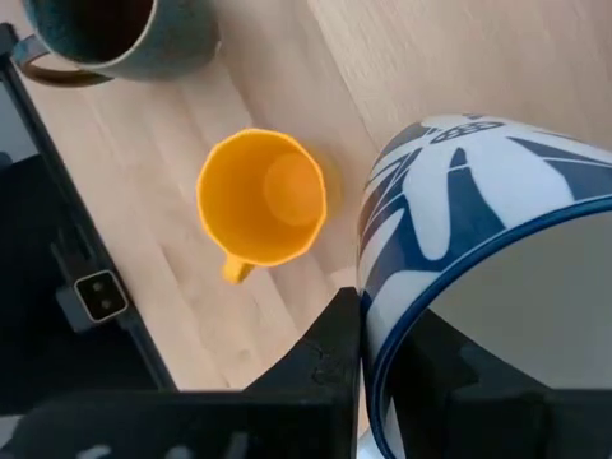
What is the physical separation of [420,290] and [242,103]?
0.322m

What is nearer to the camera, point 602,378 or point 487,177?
point 487,177

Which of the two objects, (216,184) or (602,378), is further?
(216,184)

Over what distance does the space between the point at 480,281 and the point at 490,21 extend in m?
0.119

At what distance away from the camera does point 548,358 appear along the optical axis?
0.121m

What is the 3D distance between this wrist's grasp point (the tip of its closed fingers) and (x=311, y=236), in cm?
16.5

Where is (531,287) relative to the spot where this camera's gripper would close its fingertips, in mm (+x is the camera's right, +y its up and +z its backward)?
(50, 1, -14)

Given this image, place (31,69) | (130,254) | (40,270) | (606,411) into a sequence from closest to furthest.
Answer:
1. (606,411)
2. (31,69)
3. (130,254)
4. (40,270)

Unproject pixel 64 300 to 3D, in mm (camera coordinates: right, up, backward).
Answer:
(-210, -62, -379)

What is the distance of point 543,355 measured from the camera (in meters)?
0.121

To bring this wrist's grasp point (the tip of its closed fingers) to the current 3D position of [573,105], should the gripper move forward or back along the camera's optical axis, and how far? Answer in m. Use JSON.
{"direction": "forward", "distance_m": 0.061}

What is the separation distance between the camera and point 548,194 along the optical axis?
0.236 feet

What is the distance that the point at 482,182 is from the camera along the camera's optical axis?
0.086 meters

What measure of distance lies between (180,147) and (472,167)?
33.5 centimetres

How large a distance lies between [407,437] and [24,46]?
34.1 cm

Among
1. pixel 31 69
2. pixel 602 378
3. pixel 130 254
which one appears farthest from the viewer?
pixel 130 254

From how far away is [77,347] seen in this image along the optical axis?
459 millimetres

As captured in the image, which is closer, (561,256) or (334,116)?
(561,256)

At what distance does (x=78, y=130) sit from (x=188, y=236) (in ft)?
0.486

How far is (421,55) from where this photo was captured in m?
0.183

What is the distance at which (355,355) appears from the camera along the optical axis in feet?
0.233

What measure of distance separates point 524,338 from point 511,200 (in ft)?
0.224

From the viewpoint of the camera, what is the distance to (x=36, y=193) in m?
0.439

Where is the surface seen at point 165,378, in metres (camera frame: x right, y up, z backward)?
(-0.141, -0.149, -0.428)

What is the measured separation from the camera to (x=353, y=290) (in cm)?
10.5

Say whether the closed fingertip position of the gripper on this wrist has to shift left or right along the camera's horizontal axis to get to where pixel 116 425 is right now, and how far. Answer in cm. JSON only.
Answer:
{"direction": "left", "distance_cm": 3.5}

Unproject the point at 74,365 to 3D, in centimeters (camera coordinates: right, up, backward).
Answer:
(-24.8, -14.6, -46.5)
